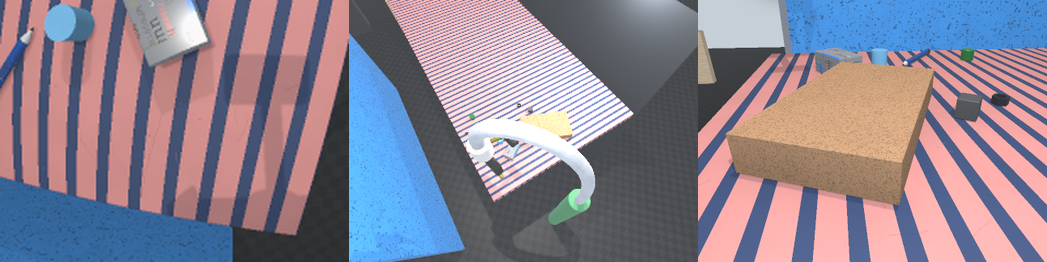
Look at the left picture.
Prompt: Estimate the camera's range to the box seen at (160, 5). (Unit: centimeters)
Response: 20.6 centimeters.

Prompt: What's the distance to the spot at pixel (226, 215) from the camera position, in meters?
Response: 0.274 meters.

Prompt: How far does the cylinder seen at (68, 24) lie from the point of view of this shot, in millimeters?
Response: 221 millimeters.

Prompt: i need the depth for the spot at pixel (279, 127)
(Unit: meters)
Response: 0.247 meters.

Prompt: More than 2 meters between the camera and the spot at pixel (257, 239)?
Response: No.

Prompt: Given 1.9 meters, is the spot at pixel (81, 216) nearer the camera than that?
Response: Yes.

